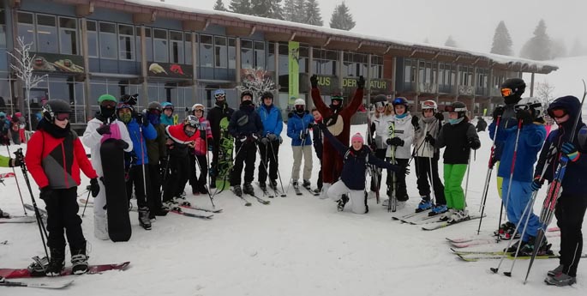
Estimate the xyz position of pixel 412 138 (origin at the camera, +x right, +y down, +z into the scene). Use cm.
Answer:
(197, -16, 611)

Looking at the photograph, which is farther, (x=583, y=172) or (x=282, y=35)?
(x=282, y=35)

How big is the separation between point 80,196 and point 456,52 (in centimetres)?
3398

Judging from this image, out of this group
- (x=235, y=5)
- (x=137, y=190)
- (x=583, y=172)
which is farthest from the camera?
(x=235, y=5)

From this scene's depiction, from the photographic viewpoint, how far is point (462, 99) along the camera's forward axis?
40.3 m

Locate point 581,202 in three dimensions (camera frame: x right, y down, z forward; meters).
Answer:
(2.64, 0.50, 3.39)

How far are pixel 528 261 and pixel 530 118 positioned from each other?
5.11 ft

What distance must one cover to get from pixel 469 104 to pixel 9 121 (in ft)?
133

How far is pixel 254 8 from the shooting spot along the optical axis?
4466cm

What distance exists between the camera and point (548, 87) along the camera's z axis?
48969 millimetres

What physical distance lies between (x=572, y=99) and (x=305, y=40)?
25.4 meters

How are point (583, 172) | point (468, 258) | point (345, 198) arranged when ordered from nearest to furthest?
point (583, 172) → point (468, 258) → point (345, 198)

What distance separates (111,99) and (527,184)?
5145mm

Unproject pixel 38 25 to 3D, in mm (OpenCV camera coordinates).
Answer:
(-13458, -6480, 19516)

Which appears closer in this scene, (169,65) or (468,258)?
(468,258)

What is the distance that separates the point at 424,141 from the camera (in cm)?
581

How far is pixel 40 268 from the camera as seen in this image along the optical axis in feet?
12.4

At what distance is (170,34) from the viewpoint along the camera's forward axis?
77.0 ft

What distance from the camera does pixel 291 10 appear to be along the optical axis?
5534 cm

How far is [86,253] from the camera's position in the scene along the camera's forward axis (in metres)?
4.24

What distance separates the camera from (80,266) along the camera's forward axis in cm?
381

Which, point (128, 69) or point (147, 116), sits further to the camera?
point (128, 69)

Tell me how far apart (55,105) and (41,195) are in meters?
0.90
